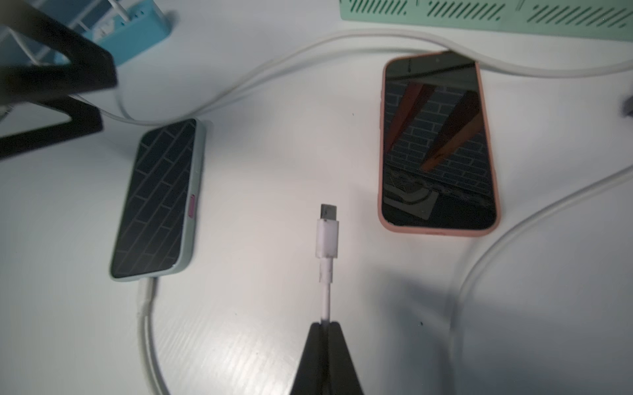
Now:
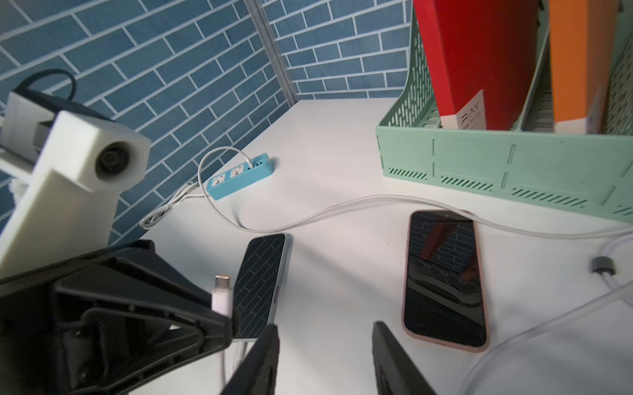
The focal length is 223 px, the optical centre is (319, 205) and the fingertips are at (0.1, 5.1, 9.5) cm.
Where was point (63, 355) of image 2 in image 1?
out of view
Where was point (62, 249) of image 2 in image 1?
out of view
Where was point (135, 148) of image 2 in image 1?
out of view
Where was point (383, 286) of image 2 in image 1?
[350, 174]
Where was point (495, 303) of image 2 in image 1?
[504, 171]
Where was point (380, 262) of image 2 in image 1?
[345, 143]
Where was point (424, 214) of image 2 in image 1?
[403, 64]
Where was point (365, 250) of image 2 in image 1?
[321, 127]
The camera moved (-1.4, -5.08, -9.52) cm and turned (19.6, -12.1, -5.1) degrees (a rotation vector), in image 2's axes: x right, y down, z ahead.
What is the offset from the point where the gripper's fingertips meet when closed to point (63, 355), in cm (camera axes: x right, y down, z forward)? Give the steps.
Same point in image 1: out of view, so can't triangulate
Depth ≈ 10.0 cm
Right of the camera ≈ -11.6 cm
Down from the camera ≈ 6.3 cm
From the fingertips = (right, down, depth) − fingertips = (-11.6, 6.3, 10.0) − (0.1, 5.1, 9.5) = (-11.7, 1.2, 0.5) cm
Between the fingers? no
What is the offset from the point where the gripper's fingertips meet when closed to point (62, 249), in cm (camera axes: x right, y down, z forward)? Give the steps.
Same point in image 1: out of view, so can't triangulate
Depth ≈ 11.2 cm
Right of the camera = (x − centre x) × depth ÷ focal length = (62 − 319) × 11.2 ÷ 223 = -12.9 cm
Down from the camera = (y − centre y) × depth ÷ focal length = (249 − 205) × 11.2 ÷ 223 = 2.2 cm
From the fingertips = (right, down, depth) − fingertips = (-12.9, 2.2, 11.2) − (0.1, 5.1, 9.5) = (-13.0, -2.9, 1.7) cm
Between the fingers? no
